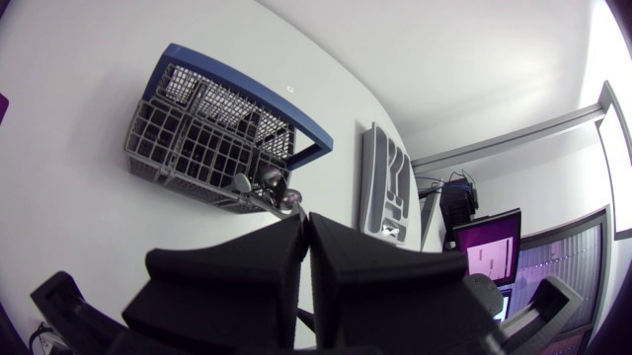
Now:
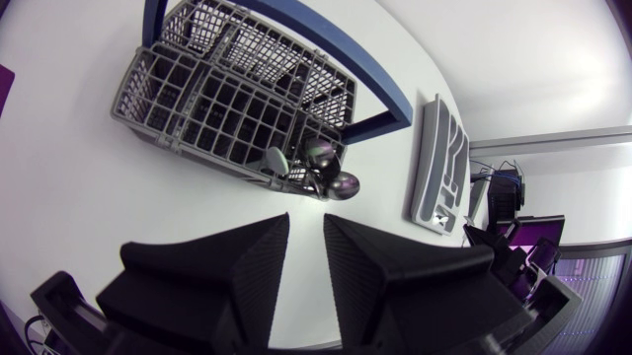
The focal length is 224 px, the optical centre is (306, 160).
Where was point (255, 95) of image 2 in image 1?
[223, 137]
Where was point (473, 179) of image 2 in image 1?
[424, 194]
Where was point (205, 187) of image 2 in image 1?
[184, 212]
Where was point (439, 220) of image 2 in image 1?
[390, 232]
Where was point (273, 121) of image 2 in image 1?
[237, 156]
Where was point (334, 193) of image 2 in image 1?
[284, 206]
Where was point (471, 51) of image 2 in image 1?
[406, 79]
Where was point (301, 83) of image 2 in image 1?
[255, 127]
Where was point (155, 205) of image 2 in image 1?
[144, 228]
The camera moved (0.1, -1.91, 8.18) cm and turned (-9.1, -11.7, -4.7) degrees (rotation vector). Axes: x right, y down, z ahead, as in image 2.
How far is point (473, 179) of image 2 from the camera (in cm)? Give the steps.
In image 1: (424, 194)
Lens distortion: too large to triangulate
Estimated depth ≈ 119.8 cm
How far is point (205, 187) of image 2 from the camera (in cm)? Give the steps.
In image 1: (184, 212)
Lens distortion: too large to triangulate
Estimated depth ≈ 26.6 cm
